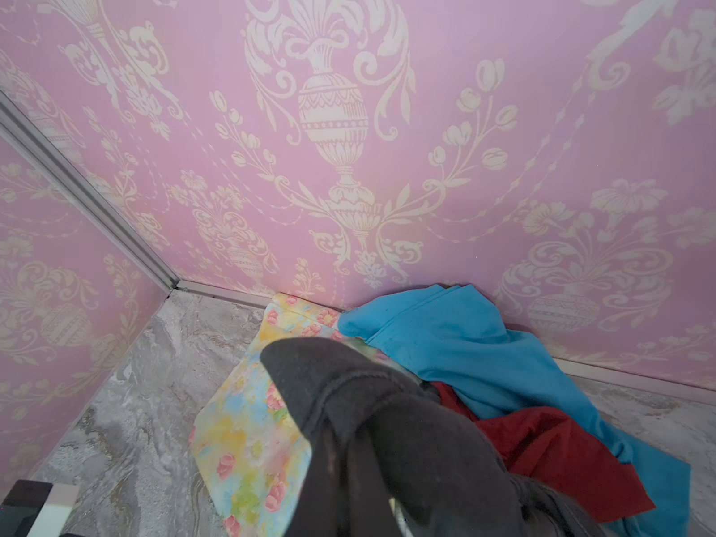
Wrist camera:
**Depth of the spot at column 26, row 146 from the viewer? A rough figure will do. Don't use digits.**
fifty centimetres

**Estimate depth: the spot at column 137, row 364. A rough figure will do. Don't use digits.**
sixty-five centimetres

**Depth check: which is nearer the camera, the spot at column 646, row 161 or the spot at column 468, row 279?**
the spot at column 646, row 161

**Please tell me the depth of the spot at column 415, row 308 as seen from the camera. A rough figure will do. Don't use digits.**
forty-six centimetres

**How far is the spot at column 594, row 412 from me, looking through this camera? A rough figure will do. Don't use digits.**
forty-three centimetres

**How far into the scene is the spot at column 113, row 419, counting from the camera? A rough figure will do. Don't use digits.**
fifty-eight centimetres

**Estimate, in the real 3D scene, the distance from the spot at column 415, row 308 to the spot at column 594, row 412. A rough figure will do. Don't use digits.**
twenty-six centimetres

